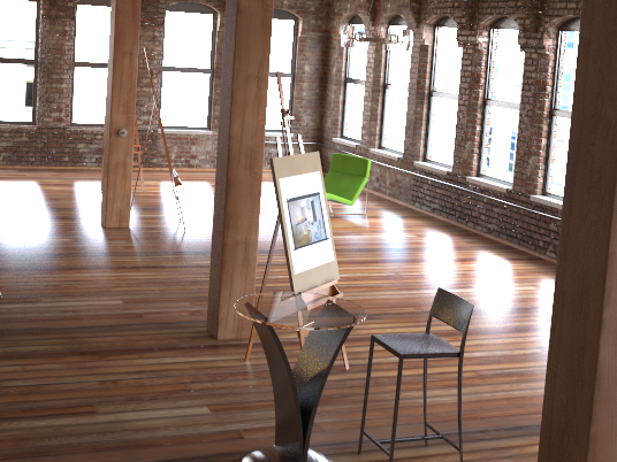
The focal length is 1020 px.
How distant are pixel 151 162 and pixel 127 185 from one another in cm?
508

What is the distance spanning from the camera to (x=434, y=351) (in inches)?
226

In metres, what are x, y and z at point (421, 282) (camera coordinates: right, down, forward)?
(1.15, 0.51, 10.45)

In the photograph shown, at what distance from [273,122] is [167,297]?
9071 mm

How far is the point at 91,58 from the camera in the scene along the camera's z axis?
16.4m

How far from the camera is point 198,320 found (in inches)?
336

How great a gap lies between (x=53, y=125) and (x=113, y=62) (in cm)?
500

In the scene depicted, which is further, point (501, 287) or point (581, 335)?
point (501, 287)

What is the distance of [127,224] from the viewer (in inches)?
476

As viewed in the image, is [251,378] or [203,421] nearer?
[203,421]

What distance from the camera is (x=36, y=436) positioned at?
5.98m

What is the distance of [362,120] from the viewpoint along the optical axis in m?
16.6

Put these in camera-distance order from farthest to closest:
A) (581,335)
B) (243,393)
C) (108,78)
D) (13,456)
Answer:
(108,78) → (243,393) → (13,456) → (581,335)

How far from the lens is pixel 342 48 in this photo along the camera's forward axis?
17.4m

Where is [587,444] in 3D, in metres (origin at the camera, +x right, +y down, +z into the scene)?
(1.03, 0.79, 3.87)

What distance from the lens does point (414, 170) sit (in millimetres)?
14924

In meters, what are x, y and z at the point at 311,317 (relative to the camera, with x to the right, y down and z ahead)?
(0.01, 0.46, 5.46)

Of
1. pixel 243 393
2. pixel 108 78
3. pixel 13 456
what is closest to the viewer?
pixel 13 456

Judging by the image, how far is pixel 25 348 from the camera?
7.49 m

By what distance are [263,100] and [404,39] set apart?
12.2 feet

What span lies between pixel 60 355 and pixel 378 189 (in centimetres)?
926

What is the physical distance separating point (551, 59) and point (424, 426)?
6.71 metres

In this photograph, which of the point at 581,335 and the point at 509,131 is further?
the point at 509,131
